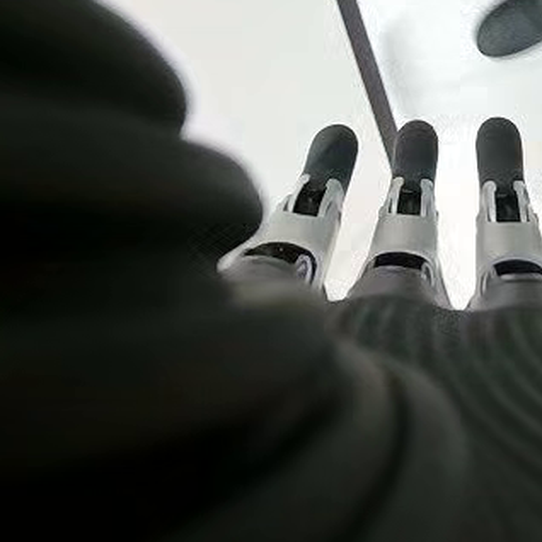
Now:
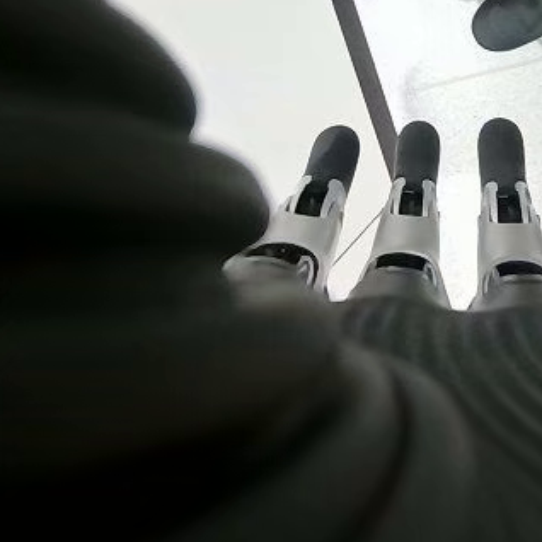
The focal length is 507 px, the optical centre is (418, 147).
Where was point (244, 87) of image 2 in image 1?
[258, 95]
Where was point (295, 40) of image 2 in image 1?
[305, 46]
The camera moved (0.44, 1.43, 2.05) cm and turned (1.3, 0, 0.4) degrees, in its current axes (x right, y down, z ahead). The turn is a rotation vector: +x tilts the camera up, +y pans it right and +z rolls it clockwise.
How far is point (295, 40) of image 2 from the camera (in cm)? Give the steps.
In image 1: (305, 46)
Lens distortion: small
With the camera's turn undone = (305, 46) rotated by (-1.3, 0, -0.4) degrees = (305, 59)
Parallax in y = 59 − 40 = 19 px
Pixels from centre = 59 − 147 = -88 px
Depth = (focal length × move down − pixels from centre × move ahead) / parallax = (507 × 1.43 − (-88) × 2.05) / 19 = (725.01 − (-180.4)) / 19 = 905.41 / 19 = 47.7 cm
